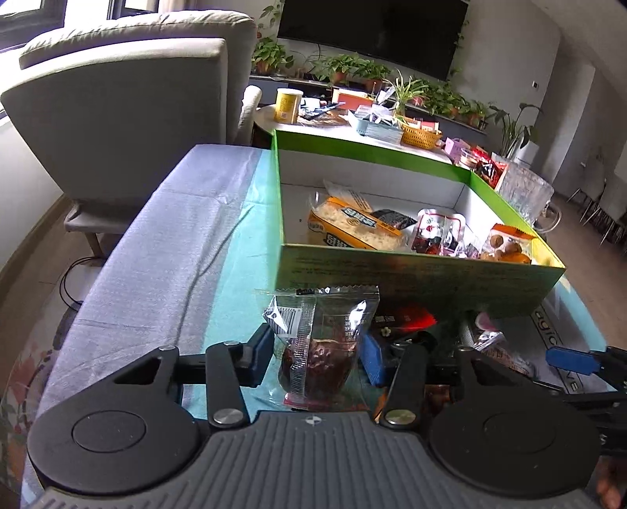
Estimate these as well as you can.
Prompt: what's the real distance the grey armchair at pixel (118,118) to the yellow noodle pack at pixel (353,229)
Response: About 55.3 cm

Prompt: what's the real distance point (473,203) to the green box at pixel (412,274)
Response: About 25.7 cm

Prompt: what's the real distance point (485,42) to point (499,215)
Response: About 307.1 cm

